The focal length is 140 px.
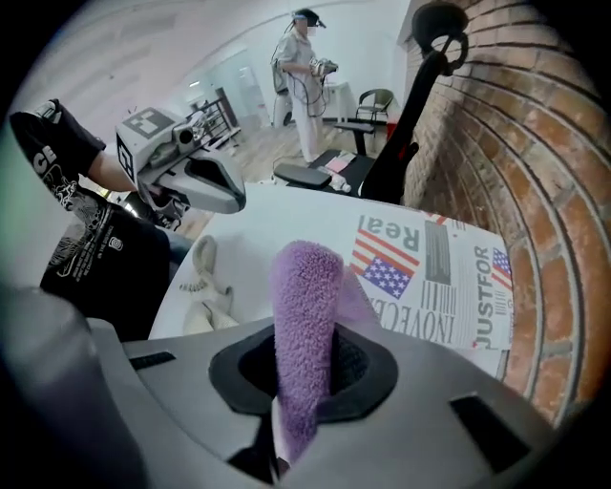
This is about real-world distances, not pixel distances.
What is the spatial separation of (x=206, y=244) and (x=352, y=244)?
27.3 cm

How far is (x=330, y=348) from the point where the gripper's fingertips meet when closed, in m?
0.046

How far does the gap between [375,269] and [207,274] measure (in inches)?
10.00

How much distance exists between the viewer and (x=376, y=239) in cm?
16.8

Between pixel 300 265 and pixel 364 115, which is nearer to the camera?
pixel 300 265

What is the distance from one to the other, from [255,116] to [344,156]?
3571mm

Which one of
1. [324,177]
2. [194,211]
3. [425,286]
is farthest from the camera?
[194,211]

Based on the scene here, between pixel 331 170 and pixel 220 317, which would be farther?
pixel 331 170

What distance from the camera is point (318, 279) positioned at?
73mm

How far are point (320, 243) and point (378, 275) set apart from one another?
100mm

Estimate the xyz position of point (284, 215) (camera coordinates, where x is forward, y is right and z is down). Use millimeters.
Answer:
(259, -42, -51)

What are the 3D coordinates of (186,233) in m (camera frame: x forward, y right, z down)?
(1.461, -1.483, -0.121)

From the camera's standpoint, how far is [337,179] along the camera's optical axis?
66.4 centimetres

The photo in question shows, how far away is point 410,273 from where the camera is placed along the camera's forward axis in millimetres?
140

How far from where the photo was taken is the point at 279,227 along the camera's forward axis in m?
0.248

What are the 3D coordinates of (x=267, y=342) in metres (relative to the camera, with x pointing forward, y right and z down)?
(0.062, -0.020, 0.049)

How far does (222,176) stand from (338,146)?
2128 mm

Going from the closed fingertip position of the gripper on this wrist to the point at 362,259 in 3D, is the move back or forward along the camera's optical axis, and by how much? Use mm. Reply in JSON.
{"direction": "forward", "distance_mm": 53}

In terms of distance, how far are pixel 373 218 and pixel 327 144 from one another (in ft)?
7.151

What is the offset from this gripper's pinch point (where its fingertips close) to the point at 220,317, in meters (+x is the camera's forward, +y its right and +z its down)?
(0.046, -0.102, 0.040)

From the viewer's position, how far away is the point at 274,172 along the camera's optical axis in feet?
1.799

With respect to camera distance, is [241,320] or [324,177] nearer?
[241,320]

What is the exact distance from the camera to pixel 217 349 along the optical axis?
0.154 ft

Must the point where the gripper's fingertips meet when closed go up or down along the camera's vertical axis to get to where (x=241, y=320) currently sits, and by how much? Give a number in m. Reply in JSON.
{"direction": "down", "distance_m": 0.057}

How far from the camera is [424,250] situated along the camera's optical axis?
148mm

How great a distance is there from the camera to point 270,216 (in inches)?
10.43

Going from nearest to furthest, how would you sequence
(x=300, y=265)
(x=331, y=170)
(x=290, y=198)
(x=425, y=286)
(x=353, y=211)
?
(x=300, y=265), (x=425, y=286), (x=353, y=211), (x=290, y=198), (x=331, y=170)
